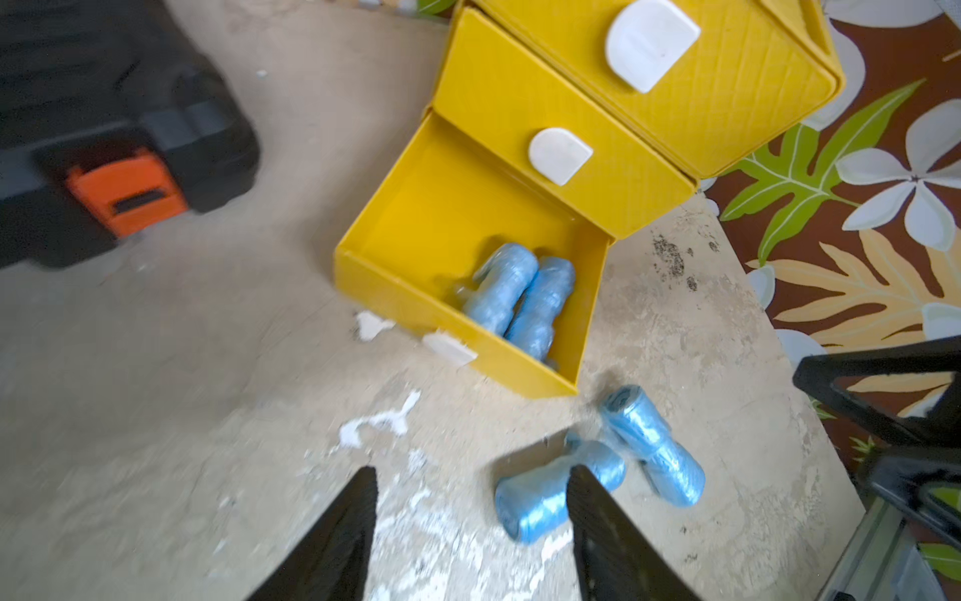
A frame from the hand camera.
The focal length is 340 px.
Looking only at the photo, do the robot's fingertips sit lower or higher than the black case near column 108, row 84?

lower

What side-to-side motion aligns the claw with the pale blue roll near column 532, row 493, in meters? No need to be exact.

0.04 m to the right

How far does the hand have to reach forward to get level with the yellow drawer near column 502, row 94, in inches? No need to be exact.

roughly 7 in

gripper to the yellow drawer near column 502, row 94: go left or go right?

right

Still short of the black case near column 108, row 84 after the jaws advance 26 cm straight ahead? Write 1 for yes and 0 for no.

0

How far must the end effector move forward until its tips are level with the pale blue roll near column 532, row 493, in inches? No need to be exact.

roughly 3 in

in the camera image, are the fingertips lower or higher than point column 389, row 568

higher

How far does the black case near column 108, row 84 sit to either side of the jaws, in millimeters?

183 mm to the left

